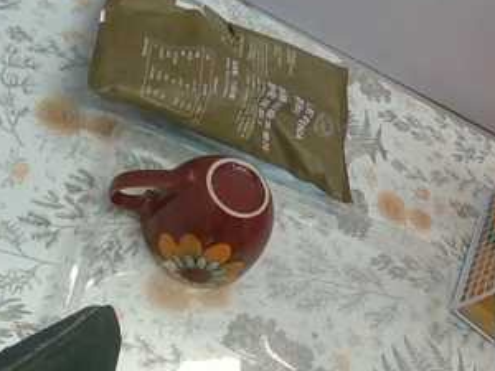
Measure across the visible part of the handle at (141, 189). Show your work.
Real size: about 5.2 cm
Edge pixels: (109, 191), (173, 188)
Size in the image = sqrt((173 - 109)^2 + (191 - 188)^2) = 64 px
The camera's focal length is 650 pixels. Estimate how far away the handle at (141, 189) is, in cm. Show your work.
Distance from the camera = focal length * real size / size in the image = 650 * 5.2 / 64 = 52.8 cm
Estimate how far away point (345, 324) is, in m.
0.634
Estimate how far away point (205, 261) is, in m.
0.533
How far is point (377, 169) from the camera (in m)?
0.743
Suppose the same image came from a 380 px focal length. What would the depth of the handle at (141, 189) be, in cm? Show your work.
Distance from the camera = focal length * real size / size in the image = 380 * 5.2 / 64 = 30.9 cm
